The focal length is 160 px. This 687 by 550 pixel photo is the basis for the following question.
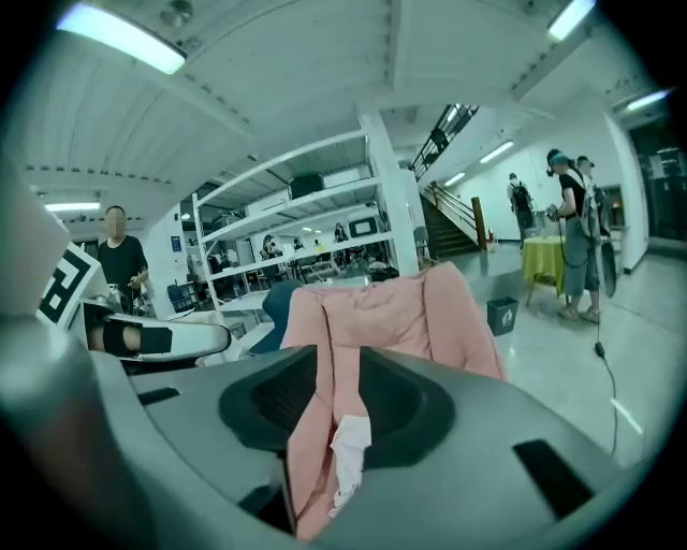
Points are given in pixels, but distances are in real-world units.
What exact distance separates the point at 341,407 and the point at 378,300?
1.245ft

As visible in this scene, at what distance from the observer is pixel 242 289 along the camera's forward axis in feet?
6.28

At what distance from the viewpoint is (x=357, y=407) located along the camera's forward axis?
1.387 ft

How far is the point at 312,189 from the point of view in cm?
123.5

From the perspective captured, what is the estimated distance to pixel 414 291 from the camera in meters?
0.53

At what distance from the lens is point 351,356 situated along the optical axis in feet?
1.70

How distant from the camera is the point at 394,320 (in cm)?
50.8

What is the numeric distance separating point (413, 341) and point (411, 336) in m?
0.02

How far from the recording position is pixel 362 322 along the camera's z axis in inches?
20.79

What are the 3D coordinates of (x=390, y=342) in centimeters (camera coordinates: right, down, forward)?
(16.1, 23.8, 50.9)

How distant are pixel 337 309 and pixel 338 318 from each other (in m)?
0.03

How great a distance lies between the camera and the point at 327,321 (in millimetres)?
575

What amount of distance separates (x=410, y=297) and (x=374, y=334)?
0.18 meters

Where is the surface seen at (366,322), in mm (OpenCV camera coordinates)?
(80, 172, 523)

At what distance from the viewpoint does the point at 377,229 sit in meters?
1.30

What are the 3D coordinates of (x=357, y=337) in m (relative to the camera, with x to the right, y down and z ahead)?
(0.053, 0.227, 0.527)

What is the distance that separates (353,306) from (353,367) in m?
0.21
